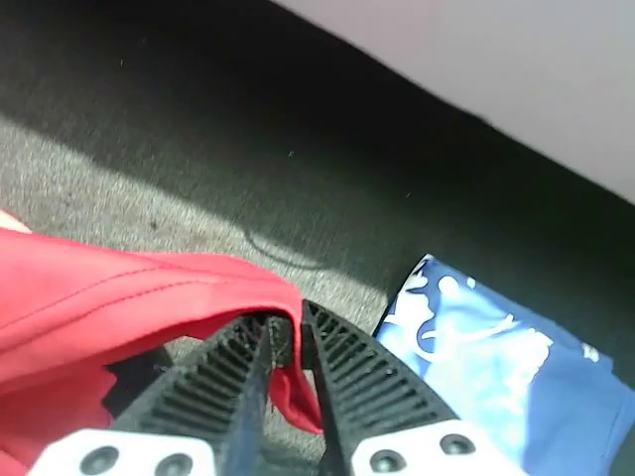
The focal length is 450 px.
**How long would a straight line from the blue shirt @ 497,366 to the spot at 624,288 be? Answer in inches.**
7 inches

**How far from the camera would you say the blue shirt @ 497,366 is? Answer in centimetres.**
29 centimetres

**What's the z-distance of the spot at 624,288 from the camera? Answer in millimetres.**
377 millimetres

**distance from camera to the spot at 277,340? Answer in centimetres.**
12 centimetres

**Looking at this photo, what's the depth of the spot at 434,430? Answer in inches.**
3 inches

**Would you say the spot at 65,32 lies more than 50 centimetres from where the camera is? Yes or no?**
no

